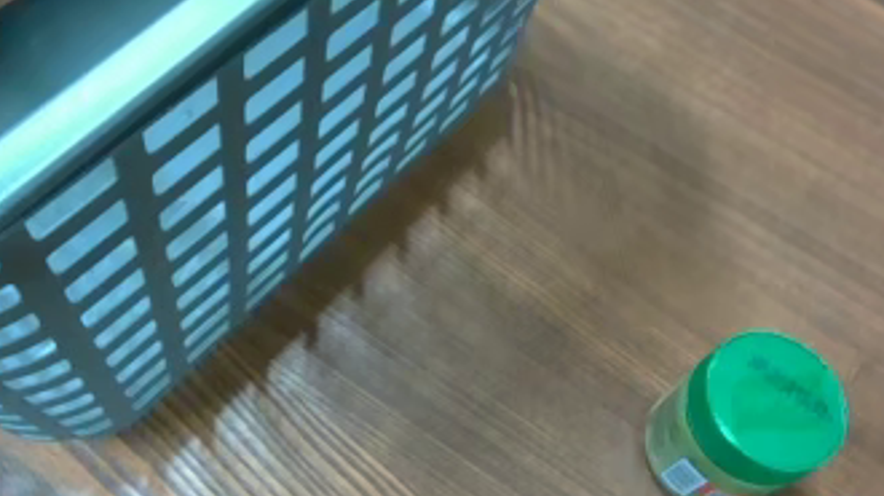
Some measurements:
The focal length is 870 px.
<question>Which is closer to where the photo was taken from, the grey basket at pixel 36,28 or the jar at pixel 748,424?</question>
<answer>The jar</answer>
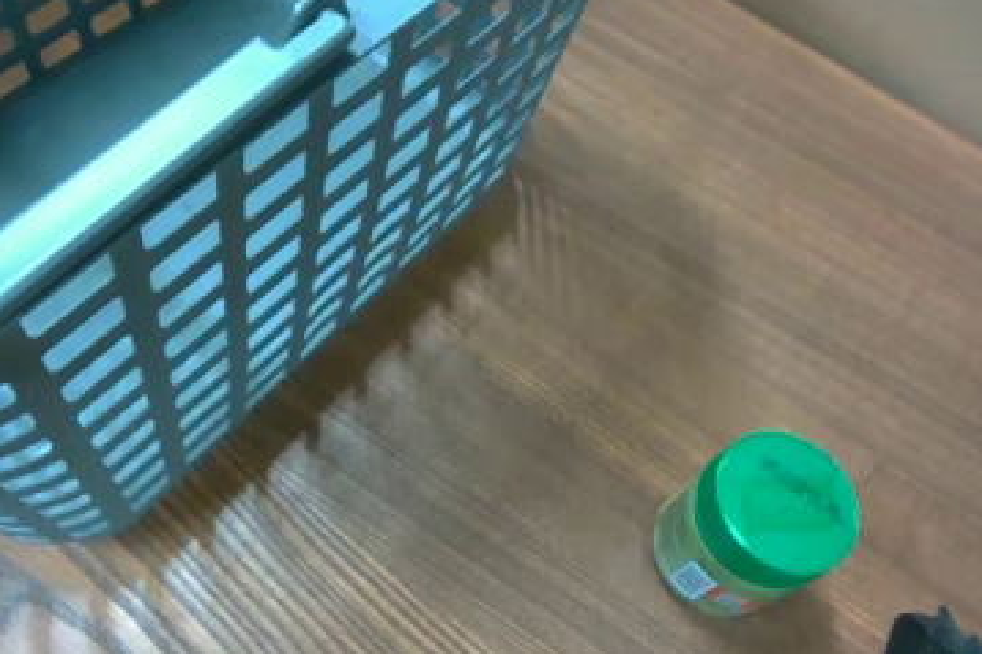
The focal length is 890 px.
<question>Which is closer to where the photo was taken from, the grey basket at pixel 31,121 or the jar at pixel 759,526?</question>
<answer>The jar</answer>
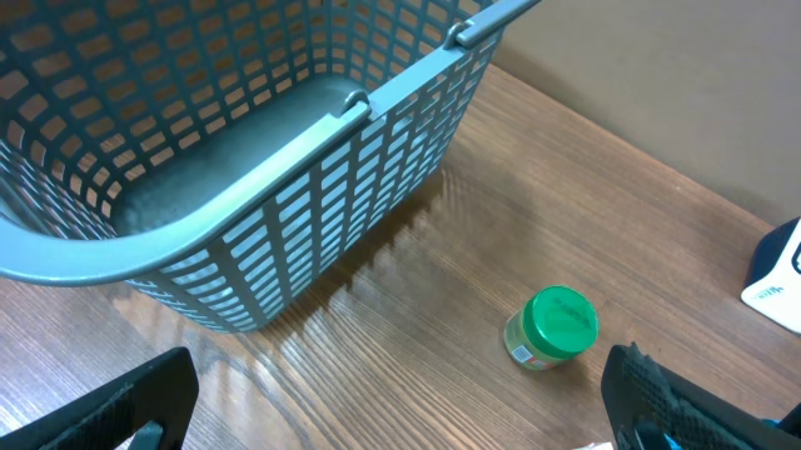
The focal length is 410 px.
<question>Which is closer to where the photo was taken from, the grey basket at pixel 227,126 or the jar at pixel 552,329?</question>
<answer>The jar</answer>
